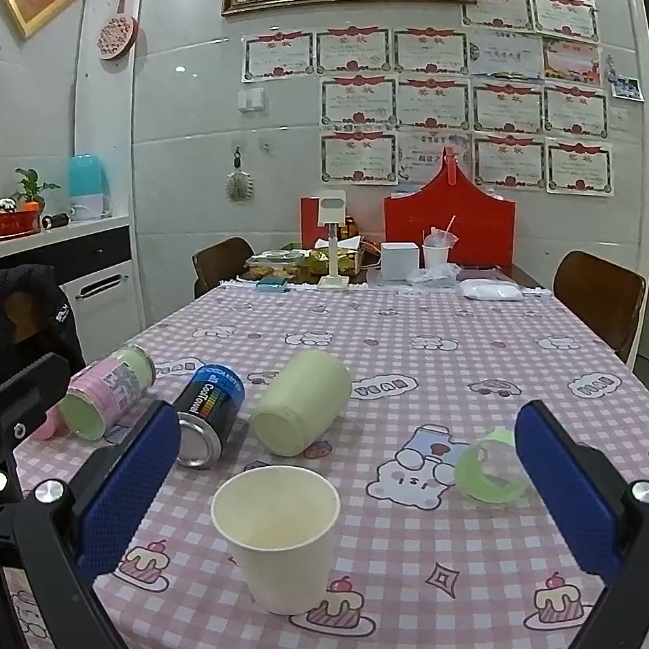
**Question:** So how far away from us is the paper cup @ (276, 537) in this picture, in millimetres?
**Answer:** The paper cup @ (276, 537) sits about 248 millimetres away.

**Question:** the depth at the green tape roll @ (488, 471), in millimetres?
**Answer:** The camera is 334 millimetres from the green tape roll @ (488, 471).

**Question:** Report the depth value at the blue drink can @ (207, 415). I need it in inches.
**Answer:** About 14 inches.

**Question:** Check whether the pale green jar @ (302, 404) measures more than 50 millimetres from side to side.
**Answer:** Yes

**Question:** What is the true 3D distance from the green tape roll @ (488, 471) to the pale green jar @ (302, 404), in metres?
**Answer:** Around 0.18 metres.

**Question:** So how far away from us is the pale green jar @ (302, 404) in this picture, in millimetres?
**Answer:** The camera is 374 millimetres from the pale green jar @ (302, 404).

